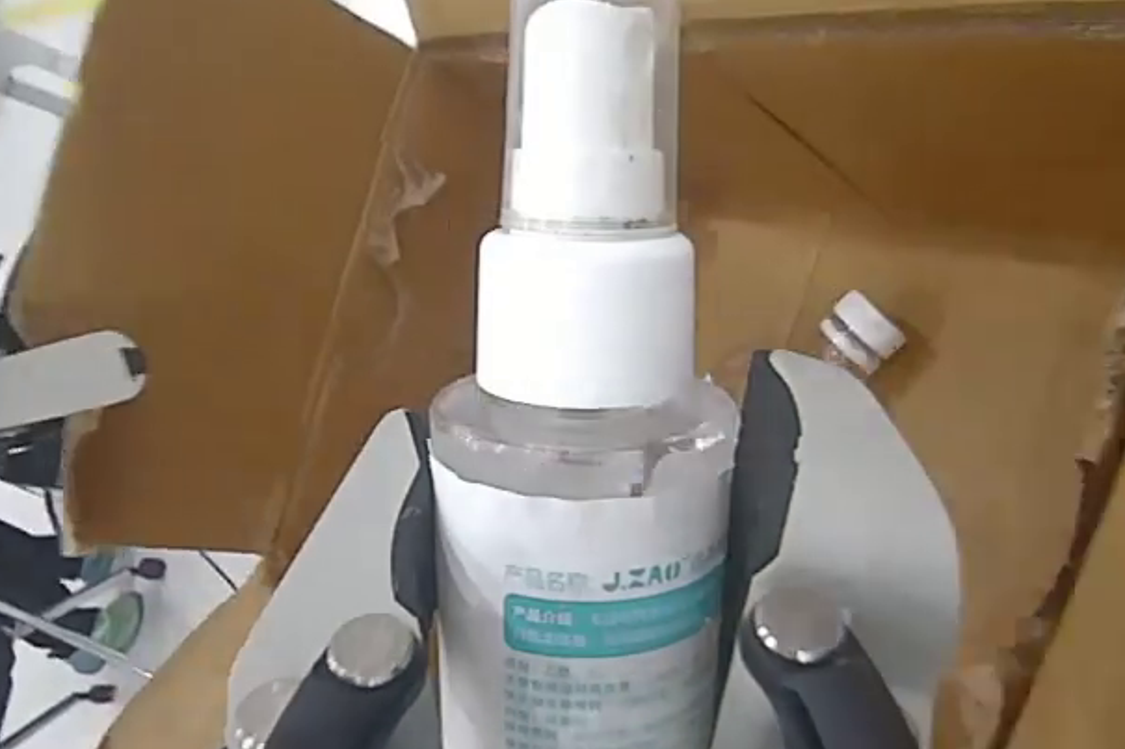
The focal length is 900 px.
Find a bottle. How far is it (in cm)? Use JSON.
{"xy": [582, 450], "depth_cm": 10.0}
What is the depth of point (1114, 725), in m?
0.161
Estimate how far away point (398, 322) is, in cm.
36.6
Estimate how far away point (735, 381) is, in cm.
41.2
